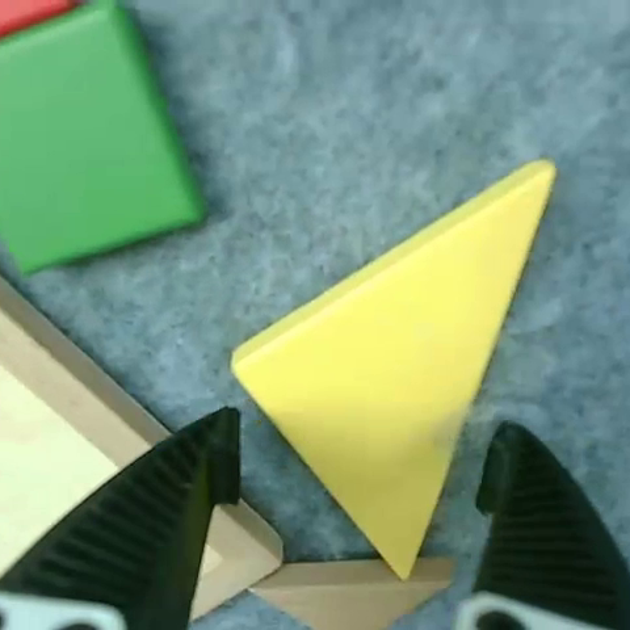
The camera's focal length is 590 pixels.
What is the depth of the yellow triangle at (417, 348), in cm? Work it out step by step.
Physical size ≈ 3.8 cm
Endpoints: (302, 306), (484, 373)
Size in the image = √((484 - 302)² + (373 - 306)²) = 194 px
Distance = focal length × physical size / size in the image = 590 × 3.8 / 194 = 11.6 cm
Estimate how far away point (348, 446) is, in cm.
12.3
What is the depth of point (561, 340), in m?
0.122
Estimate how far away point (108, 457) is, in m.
0.126
